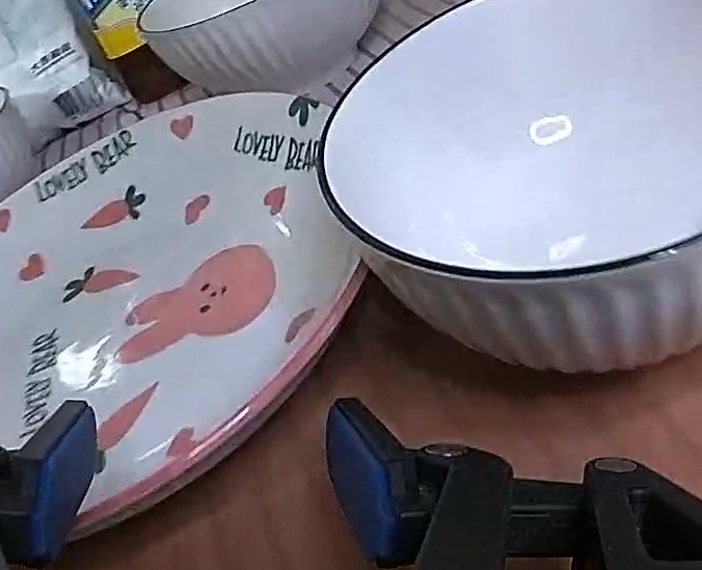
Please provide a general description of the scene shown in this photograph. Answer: A shallow white dish with a pink rim, decorated with a pink rabbit-like figure, carrots, hearts and the words "LOVELY BEAR", lies beside a white ribbed bowl with a dark rim. Another ribbed bowl, some packaging and a striped cloth or mat are visible behind them. The black and blue jaws of a gripper extend into the foreground.
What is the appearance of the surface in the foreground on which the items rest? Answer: The foreground surface is a reddish-brown tabletop with a wood-like appearance.
Between the spot at x=545, y=528 and the point @ x=263, y=3, what's the distance? Answer: About 0.241 m, straight-line.
I wonder if the spot at x=353, y=104 is further away from the camera than the spot at x=589, y=362. Answer: Yes.
Say which is nearer to the lens: the point @ x=263, y=3 or the spot at x=392, y=543. Answer: The nearer one is the spot at x=392, y=543.
Tell me: the spot at x=498, y=527 or the spot at x=452, y=218, which is nearer the camera? Answer: That's the spot at x=498, y=527.
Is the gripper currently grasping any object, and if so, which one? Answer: The gripper does not appear to be grasping anything, as its jaws are open.
